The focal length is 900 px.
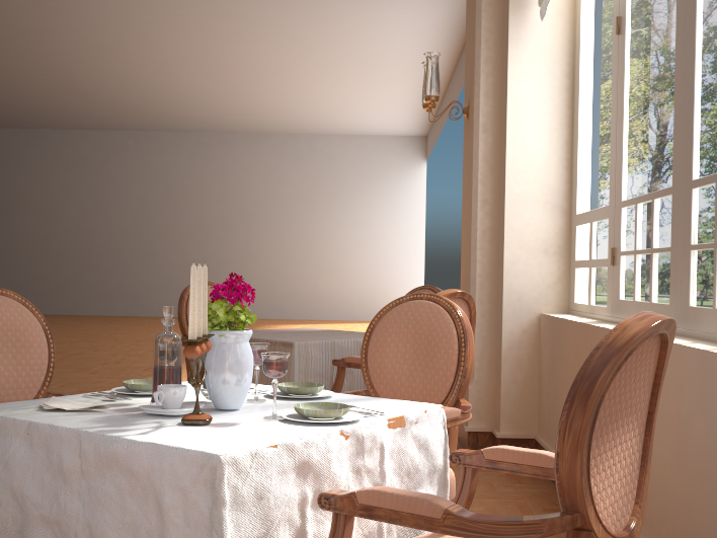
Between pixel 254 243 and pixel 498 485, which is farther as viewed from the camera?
pixel 254 243

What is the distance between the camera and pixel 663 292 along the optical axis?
3234 mm

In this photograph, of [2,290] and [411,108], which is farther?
[411,108]

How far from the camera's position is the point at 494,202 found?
4926 mm

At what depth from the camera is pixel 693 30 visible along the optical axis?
2.97m

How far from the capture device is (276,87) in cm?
1464

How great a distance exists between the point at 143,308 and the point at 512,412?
1565 cm

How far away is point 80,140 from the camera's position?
1946 centimetres

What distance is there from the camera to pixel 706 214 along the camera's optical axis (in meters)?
2.84

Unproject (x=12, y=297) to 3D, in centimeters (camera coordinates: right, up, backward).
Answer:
(-101, -8, -263)

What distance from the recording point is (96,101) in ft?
53.1

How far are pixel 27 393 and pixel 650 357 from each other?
181cm

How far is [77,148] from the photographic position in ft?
63.8

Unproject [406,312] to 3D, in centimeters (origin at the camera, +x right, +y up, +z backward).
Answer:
(15, -14, -280)

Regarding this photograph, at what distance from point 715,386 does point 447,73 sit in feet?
37.8

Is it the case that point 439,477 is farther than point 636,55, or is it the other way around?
point 636,55

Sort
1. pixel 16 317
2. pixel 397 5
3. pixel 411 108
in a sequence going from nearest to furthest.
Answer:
pixel 16 317, pixel 397 5, pixel 411 108

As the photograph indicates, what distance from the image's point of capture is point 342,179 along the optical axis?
1937cm

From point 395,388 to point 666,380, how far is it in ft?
2.69

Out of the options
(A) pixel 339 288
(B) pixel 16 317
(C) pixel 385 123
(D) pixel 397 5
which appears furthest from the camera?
(A) pixel 339 288

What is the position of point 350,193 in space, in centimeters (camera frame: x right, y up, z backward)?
(-16, 163, -1937)

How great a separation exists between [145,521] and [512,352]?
3.36 metres

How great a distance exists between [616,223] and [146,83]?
11.9 metres
